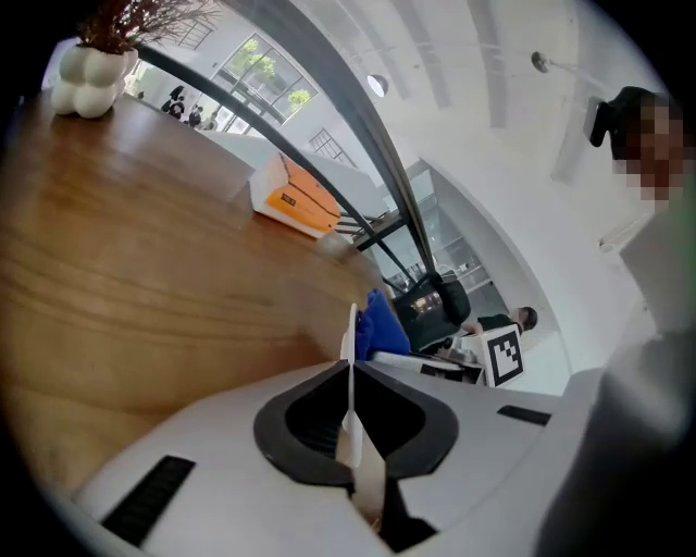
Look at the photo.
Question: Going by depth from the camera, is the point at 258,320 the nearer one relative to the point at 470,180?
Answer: yes

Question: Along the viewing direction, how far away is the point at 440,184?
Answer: approximately 3.526 metres

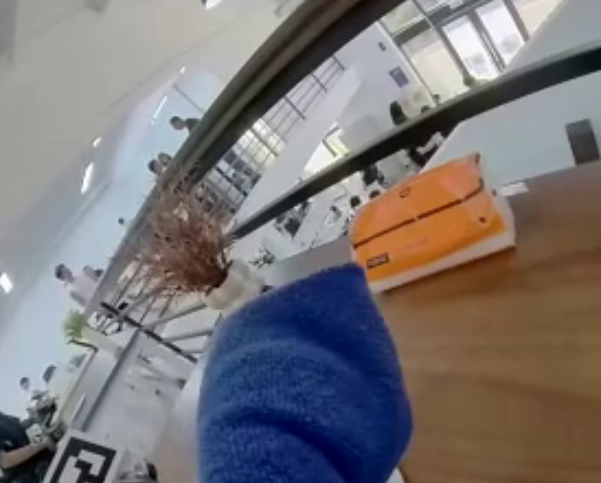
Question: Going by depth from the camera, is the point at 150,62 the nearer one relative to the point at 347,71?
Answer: yes

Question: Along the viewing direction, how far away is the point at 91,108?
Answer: approximately 3.947 metres

